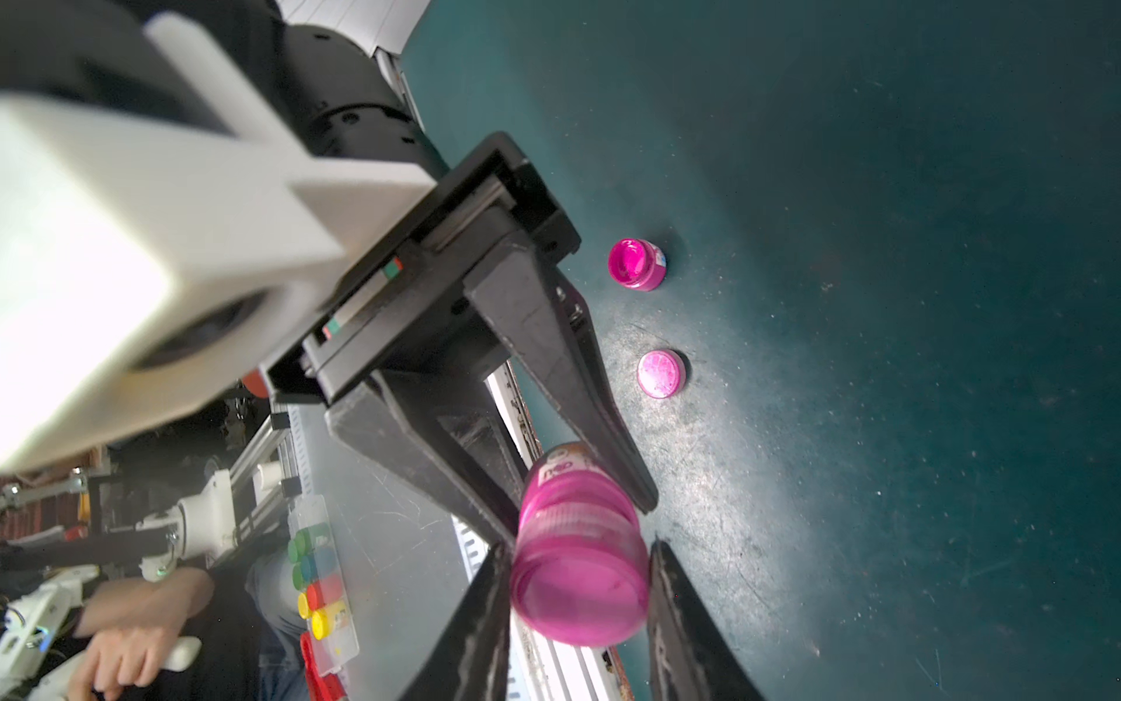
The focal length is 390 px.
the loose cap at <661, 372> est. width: 3.4 centimeters
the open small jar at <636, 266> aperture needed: 4.1 centimeters
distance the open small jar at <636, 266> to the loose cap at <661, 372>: 7.2 centimeters
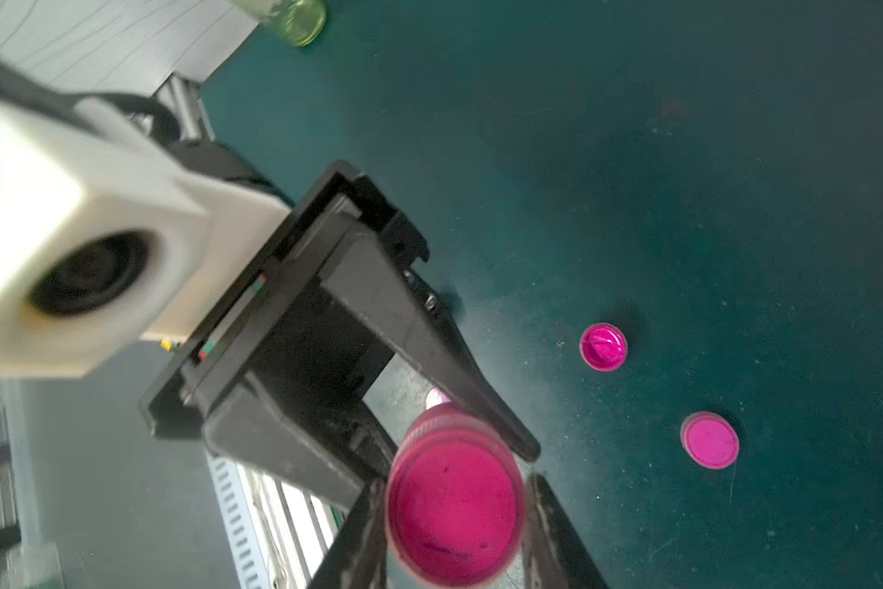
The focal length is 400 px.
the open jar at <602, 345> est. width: 3.4 centimeters
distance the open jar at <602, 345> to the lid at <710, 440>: 9.1 centimeters
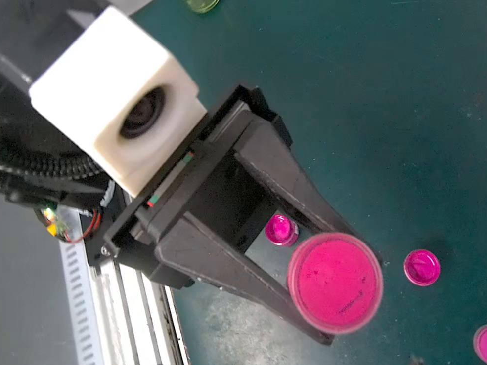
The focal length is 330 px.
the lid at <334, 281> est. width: 3.3 centimeters
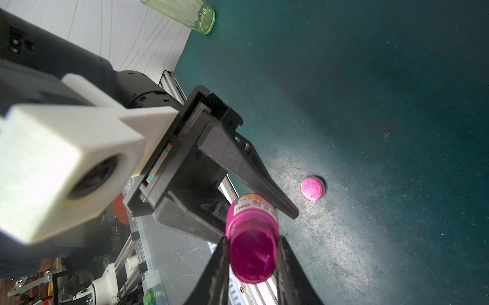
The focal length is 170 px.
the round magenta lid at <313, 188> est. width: 3.8 centimeters
